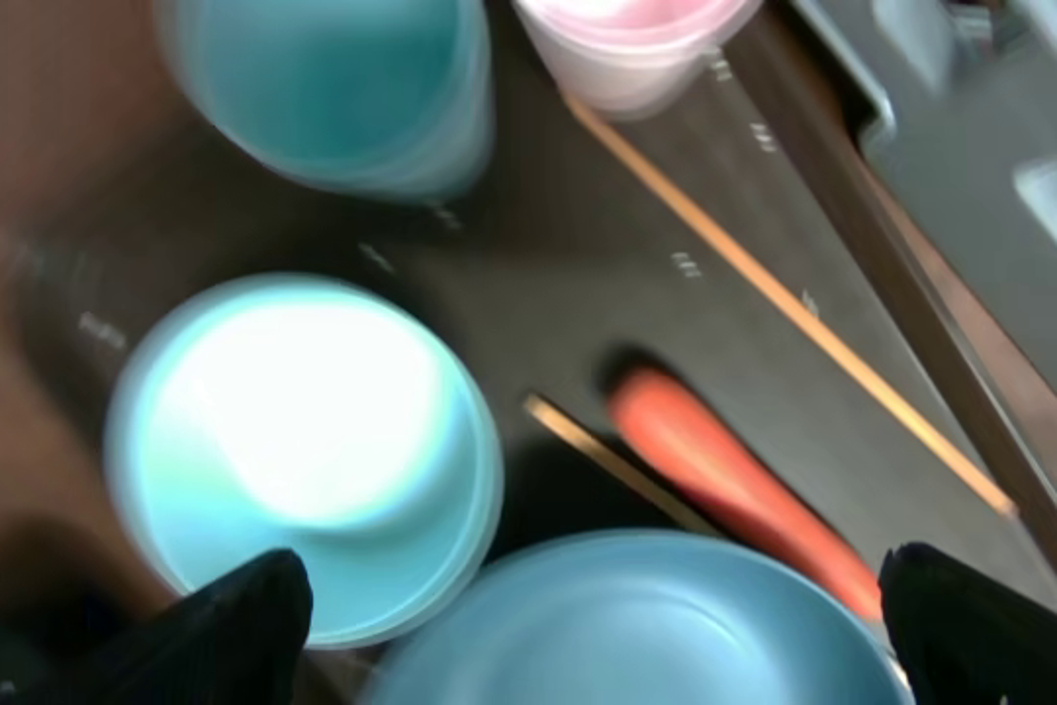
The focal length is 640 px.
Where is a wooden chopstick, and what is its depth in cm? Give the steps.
Position in the image: (689, 212)
Opposite edges: (565, 96), (1013, 513)
Span in pixels = √((1013 - 565)² + (513 - 96)²) = 612 px
Physical span ≈ 24.7 cm
Depth = focal length · physical span / span in pixels = 640 · 24.7 / 612 = 25.8 cm
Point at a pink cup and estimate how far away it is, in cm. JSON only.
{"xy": [619, 47], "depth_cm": 16.4}
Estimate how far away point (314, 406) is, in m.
0.25
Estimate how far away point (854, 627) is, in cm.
23.2
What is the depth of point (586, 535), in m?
0.26
